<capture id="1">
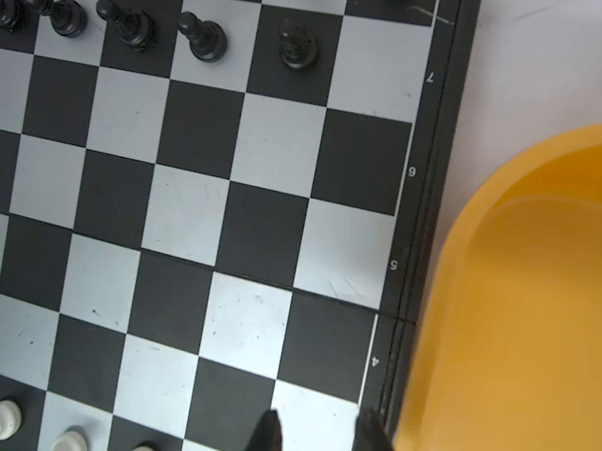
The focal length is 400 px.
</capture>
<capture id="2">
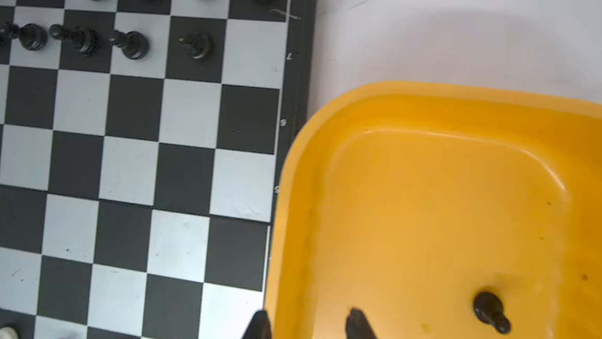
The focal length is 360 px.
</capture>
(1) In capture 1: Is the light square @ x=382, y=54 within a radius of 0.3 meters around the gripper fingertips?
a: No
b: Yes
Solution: b
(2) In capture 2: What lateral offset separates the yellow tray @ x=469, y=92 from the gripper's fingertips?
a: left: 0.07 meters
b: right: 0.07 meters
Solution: b
